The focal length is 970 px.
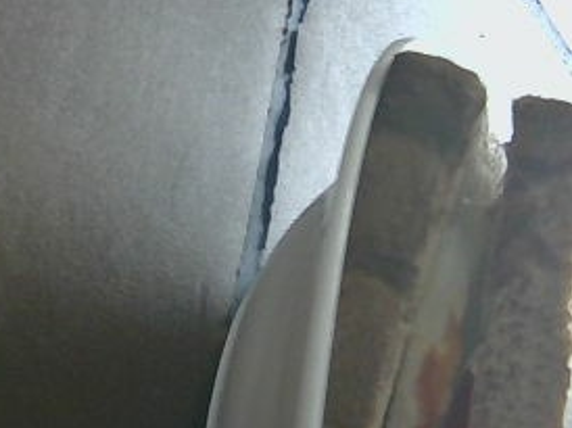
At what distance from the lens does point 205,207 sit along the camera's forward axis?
22.1 cm

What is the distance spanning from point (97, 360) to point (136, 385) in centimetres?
1.4

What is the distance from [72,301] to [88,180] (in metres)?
0.023

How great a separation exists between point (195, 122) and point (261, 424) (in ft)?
0.248

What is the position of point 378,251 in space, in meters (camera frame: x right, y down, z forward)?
(0.016, 0.007, 0.174)

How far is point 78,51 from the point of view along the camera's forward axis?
180 millimetres

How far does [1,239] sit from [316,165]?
11.4 centimetres

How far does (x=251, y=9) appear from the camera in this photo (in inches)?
9.14

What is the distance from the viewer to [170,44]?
205 mm

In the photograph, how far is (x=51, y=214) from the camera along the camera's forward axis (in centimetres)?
17.8

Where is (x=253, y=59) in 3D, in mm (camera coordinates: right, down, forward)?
(-8, -38, 235)

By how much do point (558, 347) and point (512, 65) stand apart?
25.3 centimetres

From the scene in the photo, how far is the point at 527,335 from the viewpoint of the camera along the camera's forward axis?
7.08 inches

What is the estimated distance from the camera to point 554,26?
0.469m

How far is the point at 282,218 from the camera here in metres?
0.250

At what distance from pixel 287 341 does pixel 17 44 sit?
70mm

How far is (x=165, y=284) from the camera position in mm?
210

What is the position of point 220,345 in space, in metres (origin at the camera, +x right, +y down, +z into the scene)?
(-0.015, 0.030, 0.228)
